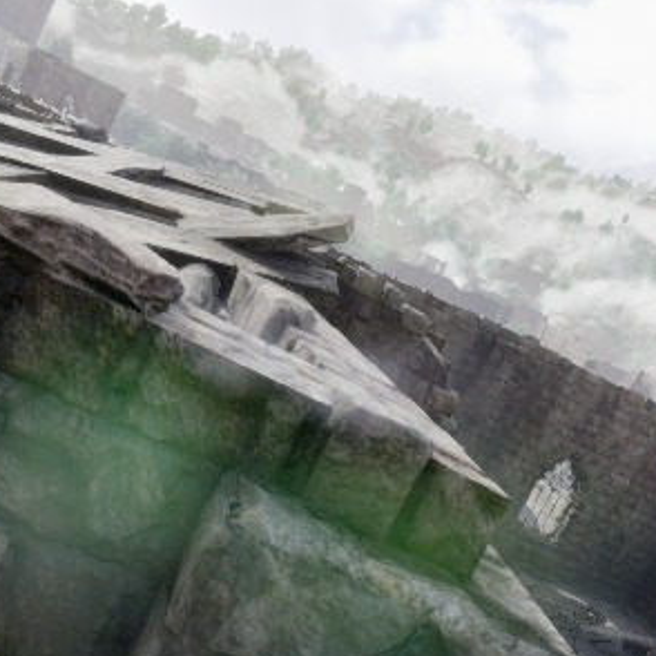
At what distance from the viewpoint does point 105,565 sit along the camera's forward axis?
2275 millimetres

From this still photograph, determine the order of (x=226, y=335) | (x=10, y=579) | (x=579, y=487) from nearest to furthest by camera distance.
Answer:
(x=10, y=579)
(x=226, y=335)
(x=579, y=487)

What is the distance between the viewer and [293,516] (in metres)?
2.16

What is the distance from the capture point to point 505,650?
7.19ft

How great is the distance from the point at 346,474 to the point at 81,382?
868 millimetres

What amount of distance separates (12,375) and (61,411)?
0.57ft

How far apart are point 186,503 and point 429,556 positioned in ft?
2.76

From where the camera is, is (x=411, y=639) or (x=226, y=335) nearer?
(x=411, y=639)

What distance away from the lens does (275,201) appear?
10.6 m

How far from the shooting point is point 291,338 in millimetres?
3726

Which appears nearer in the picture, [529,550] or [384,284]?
[384,284]

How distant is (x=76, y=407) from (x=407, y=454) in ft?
3.39

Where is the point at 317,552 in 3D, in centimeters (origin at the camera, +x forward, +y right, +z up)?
(205, -3, -62)

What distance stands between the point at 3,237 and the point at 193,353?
0.63 meters

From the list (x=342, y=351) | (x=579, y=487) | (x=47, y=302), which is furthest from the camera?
(x=579, y=487)

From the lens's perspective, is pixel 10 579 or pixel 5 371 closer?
pixel 5 371

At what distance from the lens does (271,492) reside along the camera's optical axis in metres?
2.24

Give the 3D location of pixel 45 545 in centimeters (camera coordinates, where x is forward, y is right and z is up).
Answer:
(222, -86, -66)

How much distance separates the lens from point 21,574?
2.23 m

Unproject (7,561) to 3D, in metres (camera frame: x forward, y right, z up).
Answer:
(2.21, -0.97, -0.70)

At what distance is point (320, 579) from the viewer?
6.69 feet

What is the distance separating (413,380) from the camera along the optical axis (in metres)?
12.9

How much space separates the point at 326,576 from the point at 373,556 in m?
0.22
